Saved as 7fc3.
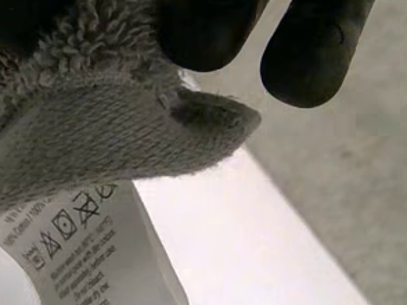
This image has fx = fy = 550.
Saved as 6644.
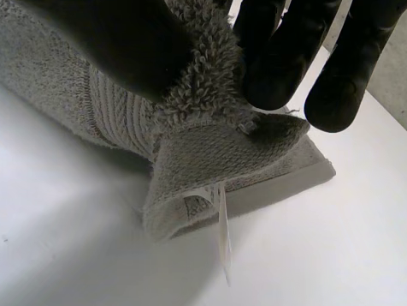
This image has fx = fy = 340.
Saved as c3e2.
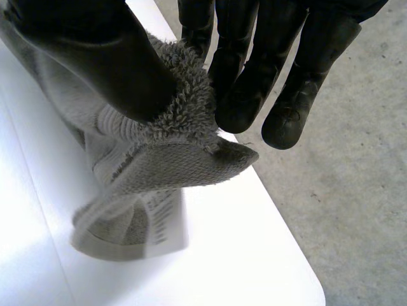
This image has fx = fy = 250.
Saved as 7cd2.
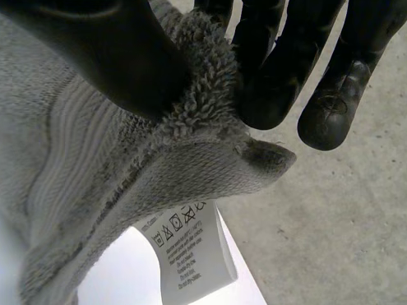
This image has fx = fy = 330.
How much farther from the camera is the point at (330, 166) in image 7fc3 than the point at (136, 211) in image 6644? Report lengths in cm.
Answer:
52.3
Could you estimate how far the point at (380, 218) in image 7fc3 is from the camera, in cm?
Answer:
74.1
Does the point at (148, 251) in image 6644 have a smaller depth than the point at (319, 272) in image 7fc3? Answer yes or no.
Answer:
Yes
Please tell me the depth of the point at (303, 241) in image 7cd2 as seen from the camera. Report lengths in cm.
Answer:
65.5
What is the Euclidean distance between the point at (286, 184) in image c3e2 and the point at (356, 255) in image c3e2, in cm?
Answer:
22.8
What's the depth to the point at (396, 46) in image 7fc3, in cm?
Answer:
67.1
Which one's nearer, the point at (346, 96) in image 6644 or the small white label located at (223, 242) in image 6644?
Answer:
point at (346, 96) in image 6644
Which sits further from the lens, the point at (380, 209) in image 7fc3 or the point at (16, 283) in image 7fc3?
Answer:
point at (380, 209) in image 7fc3
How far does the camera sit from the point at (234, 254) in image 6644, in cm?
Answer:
24.4
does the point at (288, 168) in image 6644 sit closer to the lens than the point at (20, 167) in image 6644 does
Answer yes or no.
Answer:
No
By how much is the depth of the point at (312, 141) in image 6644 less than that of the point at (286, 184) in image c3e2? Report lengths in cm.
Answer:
28.3
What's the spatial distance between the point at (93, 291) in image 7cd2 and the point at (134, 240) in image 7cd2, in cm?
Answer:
10.5
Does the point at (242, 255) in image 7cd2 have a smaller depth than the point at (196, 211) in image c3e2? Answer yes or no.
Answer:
No
